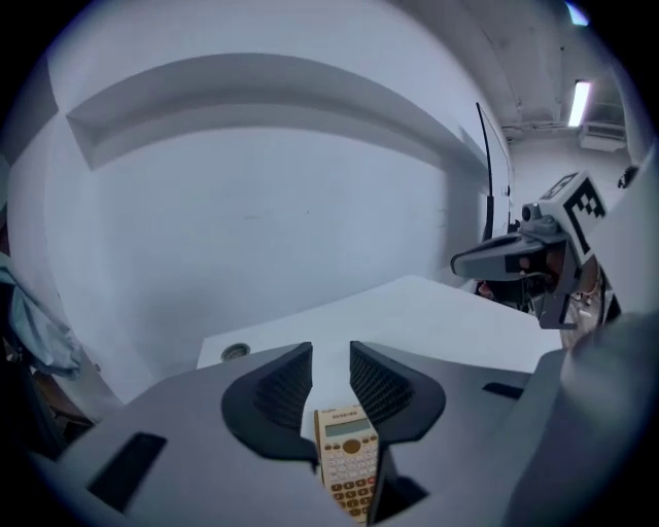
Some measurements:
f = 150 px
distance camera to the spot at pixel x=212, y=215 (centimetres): 38
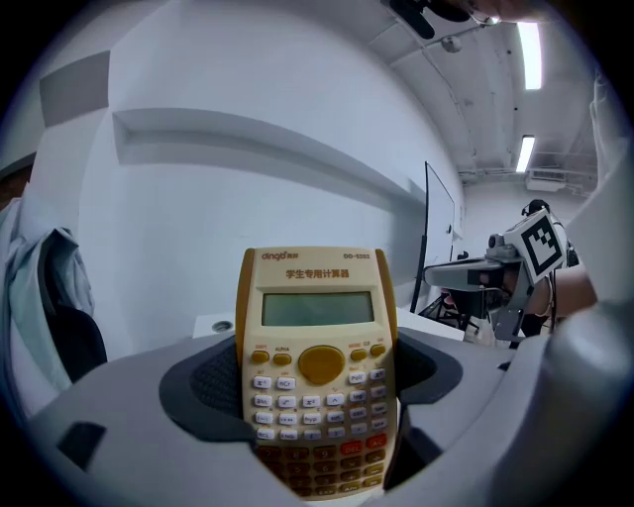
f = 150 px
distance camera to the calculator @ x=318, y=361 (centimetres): 6
